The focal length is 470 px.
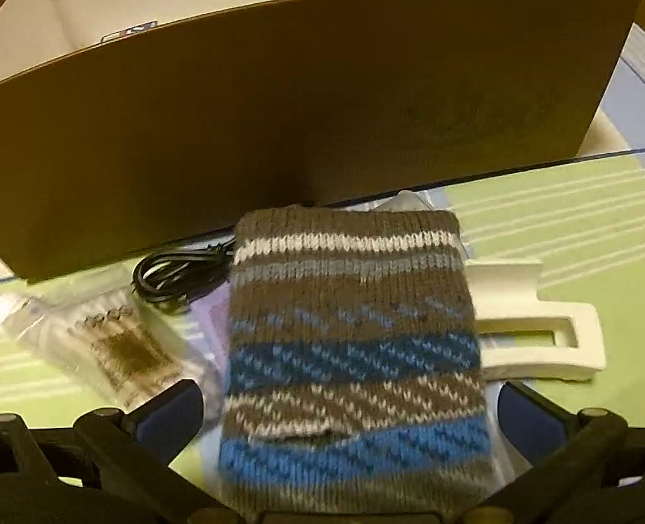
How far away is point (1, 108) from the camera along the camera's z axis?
0.141 meters

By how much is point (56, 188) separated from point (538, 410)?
0.658ft

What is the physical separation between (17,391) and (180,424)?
134 millimetres

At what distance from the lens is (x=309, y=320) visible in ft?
0.508

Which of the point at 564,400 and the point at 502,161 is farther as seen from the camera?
the point at 502,161

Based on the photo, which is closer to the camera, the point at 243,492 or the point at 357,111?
the point at 243,492

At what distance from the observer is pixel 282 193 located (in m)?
0.225

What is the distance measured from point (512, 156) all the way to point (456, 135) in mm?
46

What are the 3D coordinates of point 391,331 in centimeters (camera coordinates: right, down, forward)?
(2.3, 2.3, 15.5)

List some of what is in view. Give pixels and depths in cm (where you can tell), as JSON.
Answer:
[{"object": "striped knitted pouch", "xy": [354, 363], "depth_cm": 14.9}, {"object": "white plastic clip", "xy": [540, 323], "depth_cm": 17.9}, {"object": "black cable", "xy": [181, 275]}, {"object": "brown cardboard box", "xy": [269, 123], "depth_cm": 18.7}]

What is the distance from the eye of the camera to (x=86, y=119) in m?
0.159

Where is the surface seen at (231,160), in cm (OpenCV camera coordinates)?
(-4.0, -4.4, 19.9)

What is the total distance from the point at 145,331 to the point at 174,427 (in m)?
0.078

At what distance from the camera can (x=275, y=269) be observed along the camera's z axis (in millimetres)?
164

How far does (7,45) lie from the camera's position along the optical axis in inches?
8.98

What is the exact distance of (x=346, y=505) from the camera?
0.420 ft

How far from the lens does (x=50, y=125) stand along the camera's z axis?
0.156 meters

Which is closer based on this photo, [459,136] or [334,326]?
[334,326]
